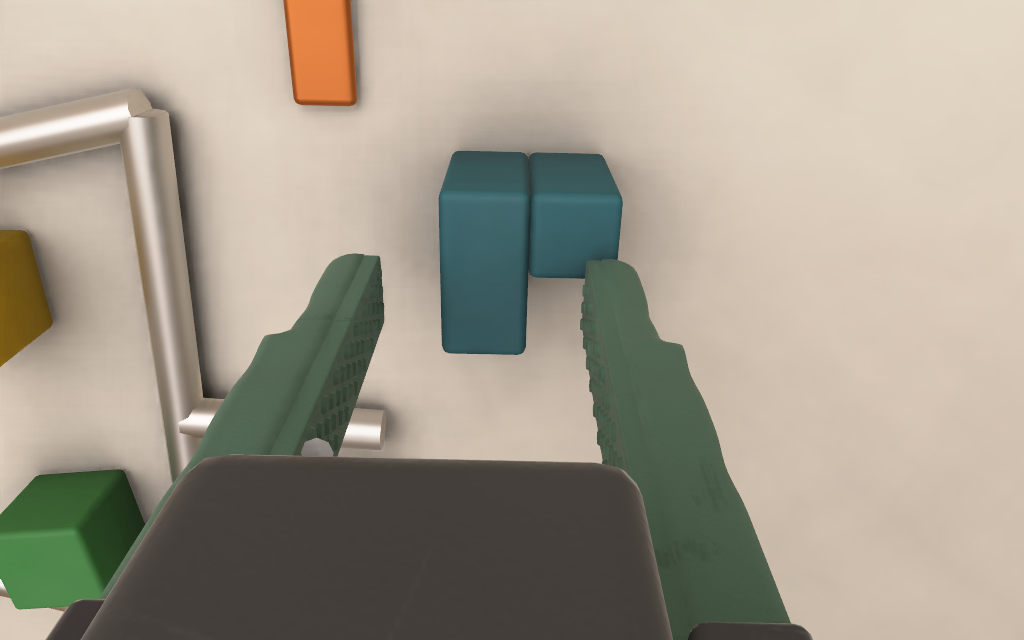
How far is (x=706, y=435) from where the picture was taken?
106 millimetres

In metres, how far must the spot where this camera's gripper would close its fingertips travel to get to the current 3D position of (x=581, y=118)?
0.06

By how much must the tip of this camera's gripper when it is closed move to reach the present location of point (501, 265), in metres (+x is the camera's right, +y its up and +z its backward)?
(0.004, 0.006, 0.003)

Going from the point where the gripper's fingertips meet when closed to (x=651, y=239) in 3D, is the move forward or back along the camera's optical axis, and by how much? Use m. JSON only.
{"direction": "forward", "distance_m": 0.036}

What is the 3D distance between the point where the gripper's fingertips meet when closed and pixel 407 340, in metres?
0.06

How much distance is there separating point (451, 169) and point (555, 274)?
3.6cm

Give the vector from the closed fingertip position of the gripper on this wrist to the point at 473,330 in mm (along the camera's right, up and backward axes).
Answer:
(-2, -9, -4)

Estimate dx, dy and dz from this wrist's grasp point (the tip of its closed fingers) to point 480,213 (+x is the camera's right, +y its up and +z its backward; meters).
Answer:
(0.000, 0.016, 0.008)

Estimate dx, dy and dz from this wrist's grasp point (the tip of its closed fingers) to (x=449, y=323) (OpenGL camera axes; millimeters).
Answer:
(-8, -7, -3)

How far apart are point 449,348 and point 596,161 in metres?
0.06

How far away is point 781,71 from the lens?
0.607 feet

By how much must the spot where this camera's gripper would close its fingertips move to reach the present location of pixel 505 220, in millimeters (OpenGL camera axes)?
(5, 15, 8)

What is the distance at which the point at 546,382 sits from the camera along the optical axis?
0.737 feet

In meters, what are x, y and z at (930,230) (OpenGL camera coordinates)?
(0.115, 0.025, -0.203)

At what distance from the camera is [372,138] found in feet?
0.63

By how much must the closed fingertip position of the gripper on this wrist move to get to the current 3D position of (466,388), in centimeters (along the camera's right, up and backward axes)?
(-0.7, -2.8, -5.7)

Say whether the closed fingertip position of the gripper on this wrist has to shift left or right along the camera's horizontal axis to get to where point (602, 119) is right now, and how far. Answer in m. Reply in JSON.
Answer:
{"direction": "right", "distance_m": 0.030}

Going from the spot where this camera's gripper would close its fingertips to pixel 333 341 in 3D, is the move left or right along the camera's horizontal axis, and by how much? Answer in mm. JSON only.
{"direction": "left", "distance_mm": 25}

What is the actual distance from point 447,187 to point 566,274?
3.3cm

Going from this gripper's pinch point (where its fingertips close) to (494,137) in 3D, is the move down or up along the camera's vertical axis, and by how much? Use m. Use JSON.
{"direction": "up", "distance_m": 0.041}
